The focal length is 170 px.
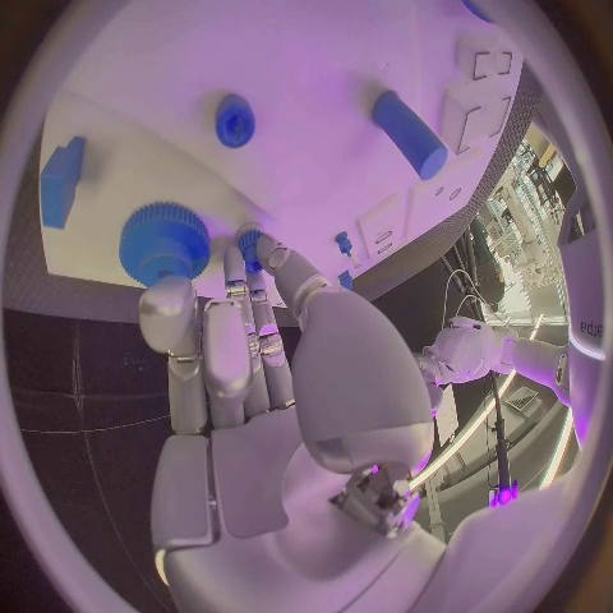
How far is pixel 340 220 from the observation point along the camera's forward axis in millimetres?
156

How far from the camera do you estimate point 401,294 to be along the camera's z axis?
0.828 metres

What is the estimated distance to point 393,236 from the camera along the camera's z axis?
0.685 ft

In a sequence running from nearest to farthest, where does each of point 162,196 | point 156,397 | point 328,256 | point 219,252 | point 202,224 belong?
1. point 162,196
2. point 202,224
3. point 219,252
4. point 328,256
5. point 156,397

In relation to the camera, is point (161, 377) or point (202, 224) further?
point (161, 377)

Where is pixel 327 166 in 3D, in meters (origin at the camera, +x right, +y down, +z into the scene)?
(0.015, -0.061, 0.081)

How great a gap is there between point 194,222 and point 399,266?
434 millimetres

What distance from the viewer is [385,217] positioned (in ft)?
0.533

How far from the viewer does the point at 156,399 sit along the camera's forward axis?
1.536 feet

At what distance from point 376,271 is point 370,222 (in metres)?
0.211

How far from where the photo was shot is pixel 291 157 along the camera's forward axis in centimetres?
7.1

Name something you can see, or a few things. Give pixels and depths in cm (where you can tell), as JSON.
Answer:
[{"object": "blue cylinder", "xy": [409, 132], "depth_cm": 5.0}, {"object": "toothed blue gear", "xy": [164, 242], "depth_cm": 7.8}, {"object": "blue block", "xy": [60, 183]}, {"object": "board", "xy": [319, 77]}, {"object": "round knob", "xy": [234, 121], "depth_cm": 4.0}]

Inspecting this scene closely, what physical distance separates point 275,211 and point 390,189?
0.115 metres

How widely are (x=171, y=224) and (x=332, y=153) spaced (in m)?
0.092

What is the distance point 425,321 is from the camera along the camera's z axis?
0.799 metres

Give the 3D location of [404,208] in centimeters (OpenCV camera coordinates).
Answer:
(12.0, -8.9, 16.5)

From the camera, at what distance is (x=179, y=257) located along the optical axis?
0.279 ft

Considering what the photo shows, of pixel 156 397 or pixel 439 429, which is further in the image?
pixel 439 429
